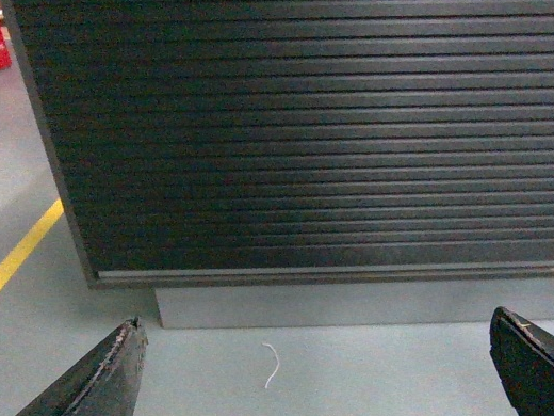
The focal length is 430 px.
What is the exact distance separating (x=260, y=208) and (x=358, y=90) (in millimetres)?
230

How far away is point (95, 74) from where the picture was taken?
58.7 centimetres

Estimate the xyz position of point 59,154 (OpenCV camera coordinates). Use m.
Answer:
(-0.322, -0.080, 0.634)

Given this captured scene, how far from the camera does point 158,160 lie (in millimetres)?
642

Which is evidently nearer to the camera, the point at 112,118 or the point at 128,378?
the point at 128,378

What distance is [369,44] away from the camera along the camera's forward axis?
57.0 centimetres

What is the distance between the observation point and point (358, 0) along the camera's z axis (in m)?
0.545

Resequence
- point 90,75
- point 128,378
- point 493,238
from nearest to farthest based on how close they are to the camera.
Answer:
point 128,378 → point 90,75 → point 493,238

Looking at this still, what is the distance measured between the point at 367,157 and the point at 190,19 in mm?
308

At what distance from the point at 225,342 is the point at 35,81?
0.549m

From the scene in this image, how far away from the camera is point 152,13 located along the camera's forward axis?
55.1 cm

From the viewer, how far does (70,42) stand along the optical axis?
0.567 metres

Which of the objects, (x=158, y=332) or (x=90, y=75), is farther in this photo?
(x=158, y=332)

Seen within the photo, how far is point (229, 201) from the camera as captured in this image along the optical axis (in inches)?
26.54

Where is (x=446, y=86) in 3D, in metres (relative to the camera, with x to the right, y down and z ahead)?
(0.235, -0.167, 0.597)

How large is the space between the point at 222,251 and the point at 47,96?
0.342 meters

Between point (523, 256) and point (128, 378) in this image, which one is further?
point (523, 256)

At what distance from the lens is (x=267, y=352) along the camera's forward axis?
80.7cm

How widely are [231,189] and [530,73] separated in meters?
0.450

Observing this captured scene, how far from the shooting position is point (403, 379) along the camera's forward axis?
750mm

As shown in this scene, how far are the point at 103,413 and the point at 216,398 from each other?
70.8 cm

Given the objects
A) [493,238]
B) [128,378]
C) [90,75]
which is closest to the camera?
[128,378]

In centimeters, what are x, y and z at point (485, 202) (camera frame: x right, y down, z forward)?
(33.2, -0.9, 68.2)
